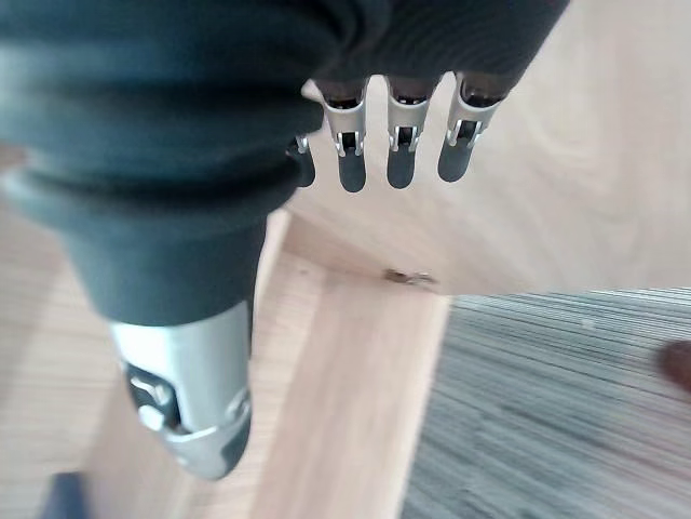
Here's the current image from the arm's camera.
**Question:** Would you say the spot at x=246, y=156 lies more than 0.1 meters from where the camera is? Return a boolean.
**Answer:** False

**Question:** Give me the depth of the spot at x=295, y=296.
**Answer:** 0.63 meters

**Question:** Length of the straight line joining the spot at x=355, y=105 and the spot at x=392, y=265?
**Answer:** 0.44 meters

